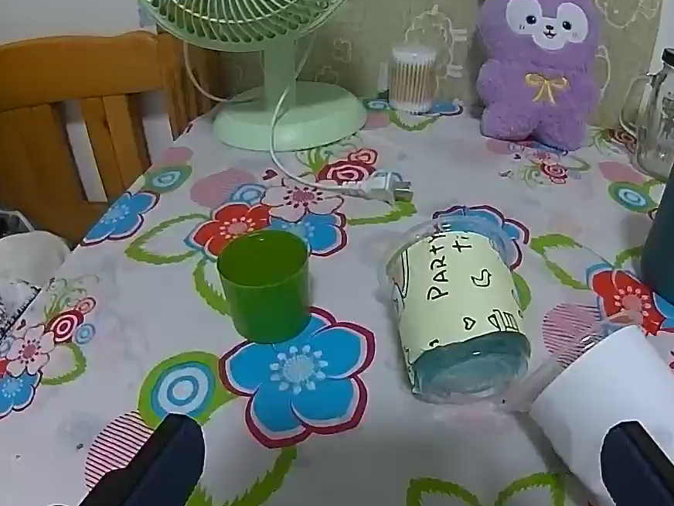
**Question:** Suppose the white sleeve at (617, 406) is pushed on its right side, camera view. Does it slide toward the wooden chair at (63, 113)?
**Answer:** Yes.

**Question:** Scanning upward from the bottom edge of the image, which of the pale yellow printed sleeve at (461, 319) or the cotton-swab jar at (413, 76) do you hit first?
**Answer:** The pale yellow printed sleeve.

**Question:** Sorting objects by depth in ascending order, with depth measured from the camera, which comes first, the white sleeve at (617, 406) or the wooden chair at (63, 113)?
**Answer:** The white sleeve.

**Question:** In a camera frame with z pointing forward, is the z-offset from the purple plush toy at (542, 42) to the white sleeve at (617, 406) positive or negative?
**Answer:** Negative.

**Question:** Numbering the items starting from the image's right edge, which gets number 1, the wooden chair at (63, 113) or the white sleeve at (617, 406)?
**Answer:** The white sleeve.

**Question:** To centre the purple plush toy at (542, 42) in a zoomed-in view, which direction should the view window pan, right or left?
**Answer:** Right.

